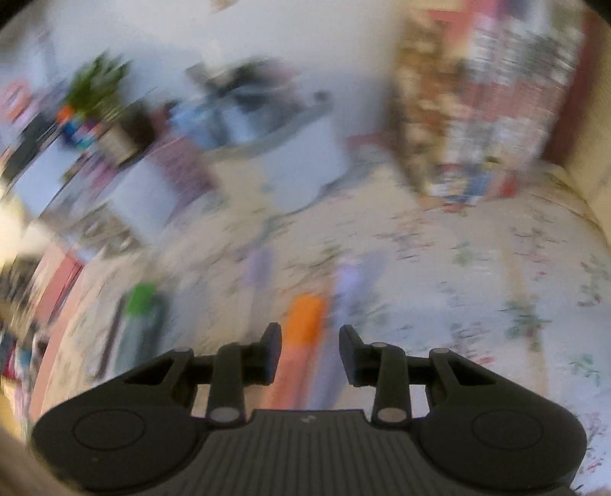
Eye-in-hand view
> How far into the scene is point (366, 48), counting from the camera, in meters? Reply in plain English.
The depth of point (366, 48) is 0.251 m.
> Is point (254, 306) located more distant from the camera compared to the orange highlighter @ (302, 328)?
Yes
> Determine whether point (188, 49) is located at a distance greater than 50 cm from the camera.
No
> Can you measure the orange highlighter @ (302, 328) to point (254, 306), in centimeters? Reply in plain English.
The orange highlighter @ (302, 328) and point (254, 306) are 5.8 cm apart.
